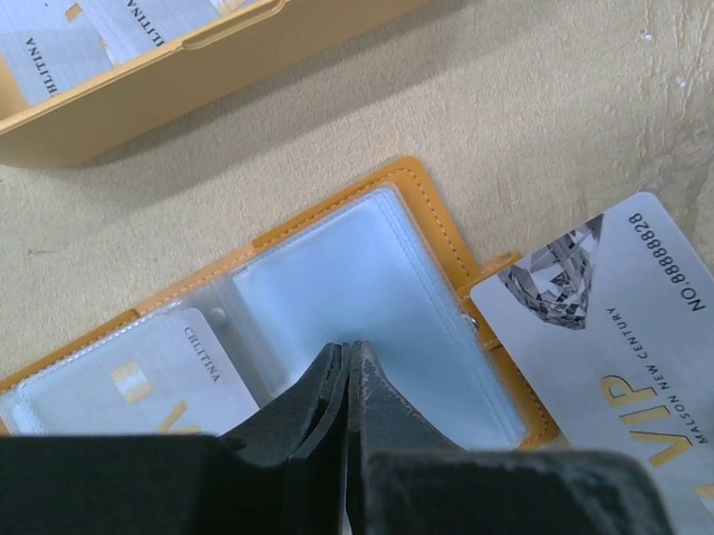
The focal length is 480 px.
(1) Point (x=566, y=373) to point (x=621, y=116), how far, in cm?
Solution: about 9.1 cm
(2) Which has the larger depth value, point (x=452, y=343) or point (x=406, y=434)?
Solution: point (x=452, y=343)
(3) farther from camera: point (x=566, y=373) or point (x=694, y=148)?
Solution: point (x=694, y=148)
